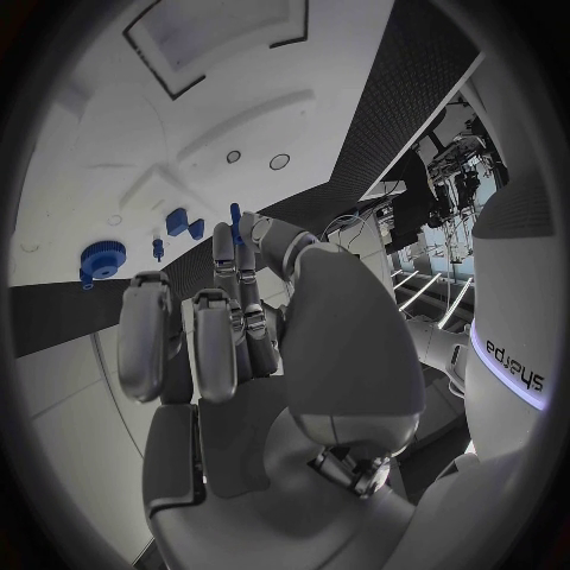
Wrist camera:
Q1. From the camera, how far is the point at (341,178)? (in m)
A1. About 0.261 m.

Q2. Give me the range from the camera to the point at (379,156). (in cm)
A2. That's 21.1 cm.

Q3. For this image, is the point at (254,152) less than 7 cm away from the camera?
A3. No.

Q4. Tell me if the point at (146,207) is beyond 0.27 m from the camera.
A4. No.

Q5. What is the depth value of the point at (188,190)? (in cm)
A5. I'd estimate 12.9 cm.

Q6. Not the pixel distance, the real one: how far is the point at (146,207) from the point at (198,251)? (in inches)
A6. Straight line: 7.7 in.

